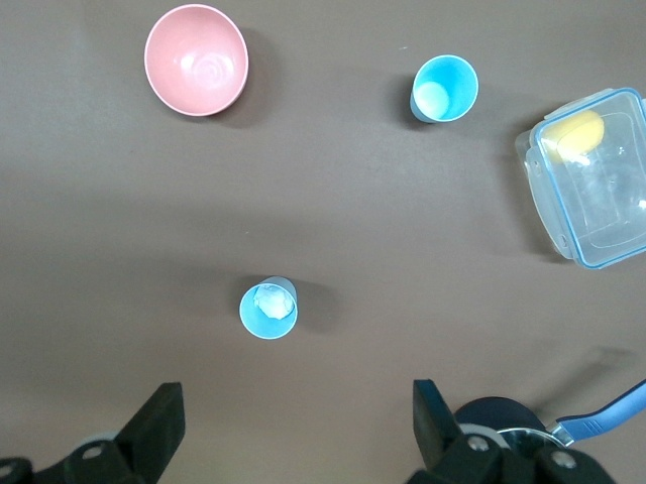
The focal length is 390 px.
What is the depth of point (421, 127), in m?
0.543
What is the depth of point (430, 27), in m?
0.522
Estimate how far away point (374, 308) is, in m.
0.587
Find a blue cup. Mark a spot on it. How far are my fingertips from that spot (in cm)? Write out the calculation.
Where the fingertips would meet: at (299, 385), depth ≈ 16.4 cm
Blue cup: at (445, 85), depth ≈ 51.8 cm
Ahead = object depth - fingertip depth = 51.8 - 16.4 = 35.4 cm
Right of the fingertips ≈ 17.1 cm
Down from the fingertips ≈ -27.1 cm
Straight-line distance = √(ahead² + right² + down²) = √(35.4² + 17.1² + (-27.1)²) = 47.7 cm
